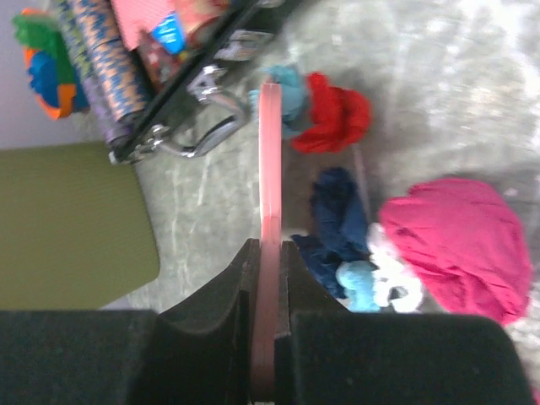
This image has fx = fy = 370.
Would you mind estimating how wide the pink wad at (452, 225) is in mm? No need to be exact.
About 69 mm

